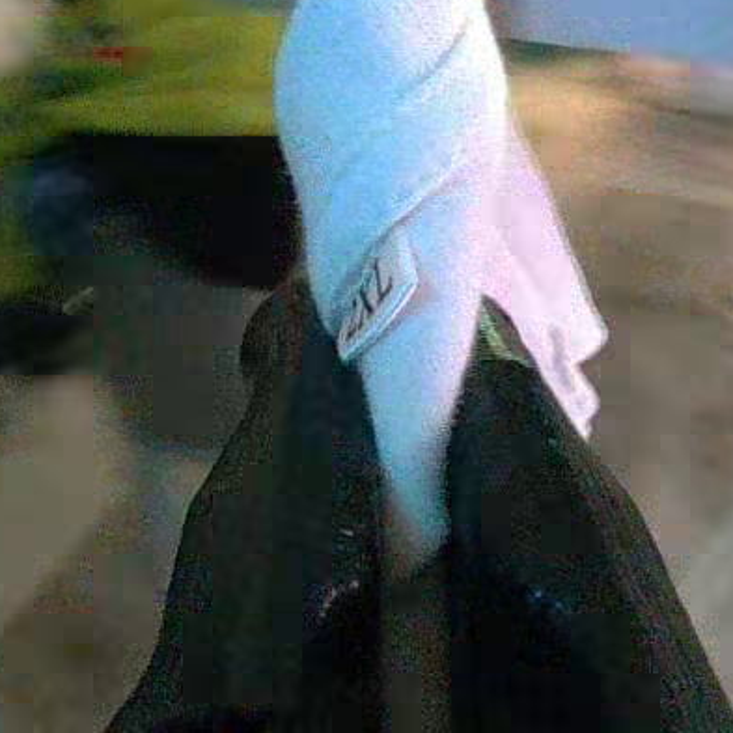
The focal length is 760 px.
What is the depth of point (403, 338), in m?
0.067
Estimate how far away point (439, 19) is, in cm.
6.8
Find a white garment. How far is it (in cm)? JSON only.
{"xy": [396, 122], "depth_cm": 6.8}
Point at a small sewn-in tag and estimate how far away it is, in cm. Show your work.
Position in the image: (388, 284)
Edge pixels: (339, 353), (410, 248)
Size in the image = √((410 - 339)² + (353 - 248)²) = 127 px
Physical size ≈ 1.2 cm
Depth = focal length × physical size / size in the image = 760 × 1.2 / 127 = 7.2 cm
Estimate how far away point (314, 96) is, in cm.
7.1
